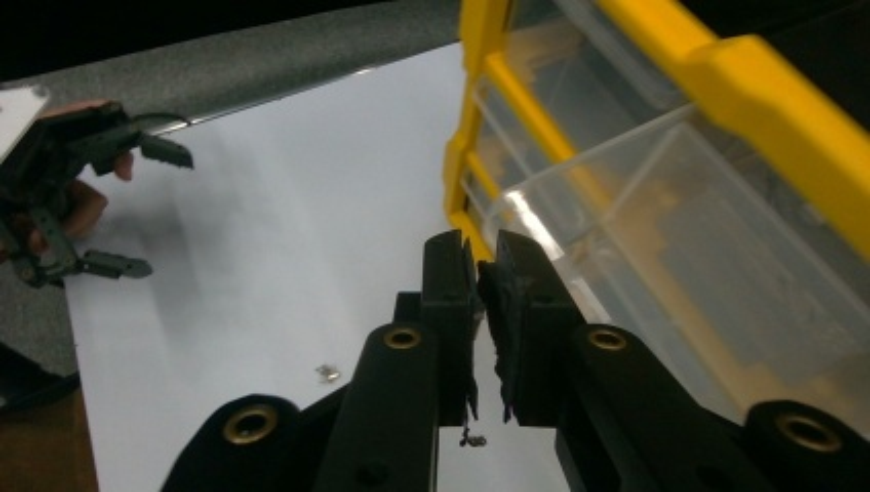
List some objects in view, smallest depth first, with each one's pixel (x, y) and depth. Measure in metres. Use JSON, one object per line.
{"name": "yellow storage rack", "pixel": [653, 230], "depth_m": 0.192}
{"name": "small metal screw", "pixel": [329, 374], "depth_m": 0.390}

